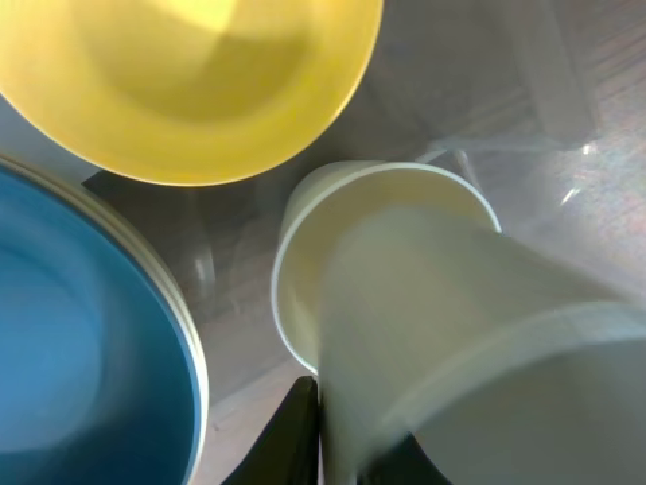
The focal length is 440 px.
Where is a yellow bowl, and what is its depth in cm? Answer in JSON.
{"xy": [185, 89], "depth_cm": 17.1}
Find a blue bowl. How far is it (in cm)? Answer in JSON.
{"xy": [59, 381], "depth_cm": 19.8}
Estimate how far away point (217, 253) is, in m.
0.22
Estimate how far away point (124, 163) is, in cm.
14.1
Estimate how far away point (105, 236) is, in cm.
14.3
